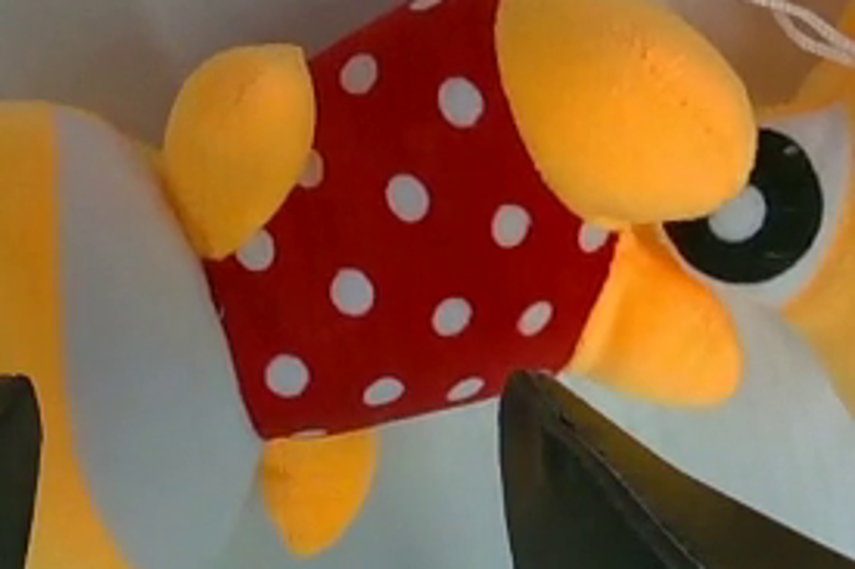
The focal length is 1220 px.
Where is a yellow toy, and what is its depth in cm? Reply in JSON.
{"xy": [368, 225], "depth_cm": 21.4}
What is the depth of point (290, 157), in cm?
21.2
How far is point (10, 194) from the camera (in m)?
0.197
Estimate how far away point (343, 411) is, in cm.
23.1
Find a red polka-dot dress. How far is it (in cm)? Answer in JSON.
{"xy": [421, 272], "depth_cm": 21.7}
